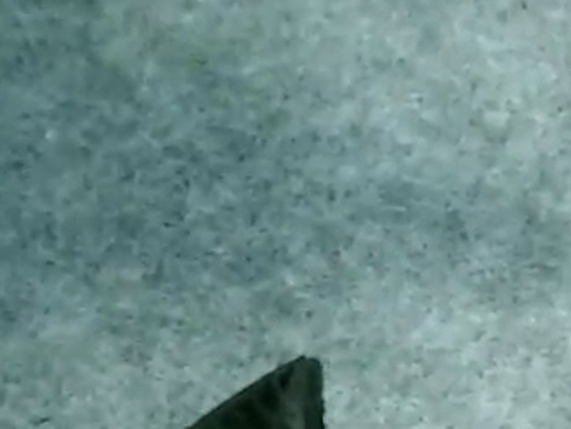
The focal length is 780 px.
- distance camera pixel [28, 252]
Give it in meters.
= 0.15
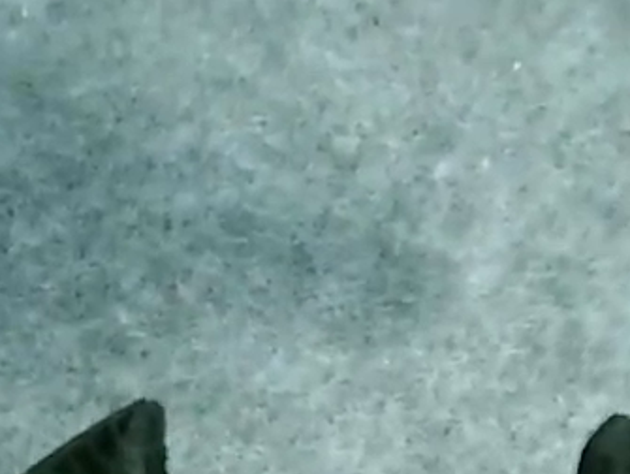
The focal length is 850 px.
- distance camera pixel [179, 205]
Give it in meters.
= 0.14
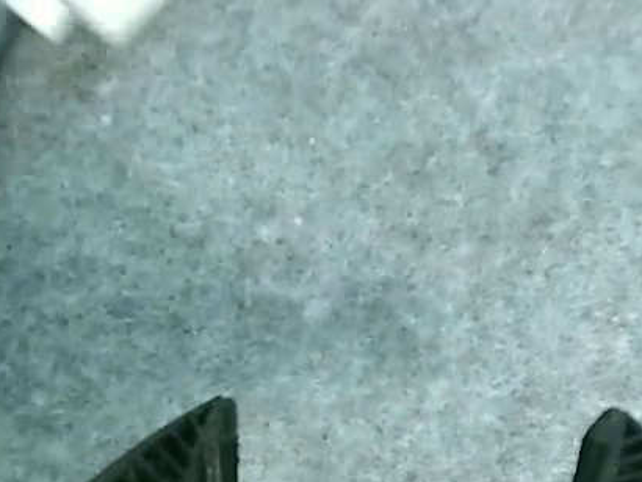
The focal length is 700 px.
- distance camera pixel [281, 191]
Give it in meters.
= 0.15
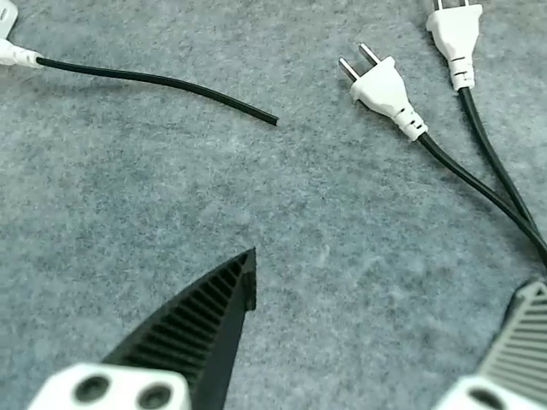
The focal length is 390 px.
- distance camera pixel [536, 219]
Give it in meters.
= 0.17
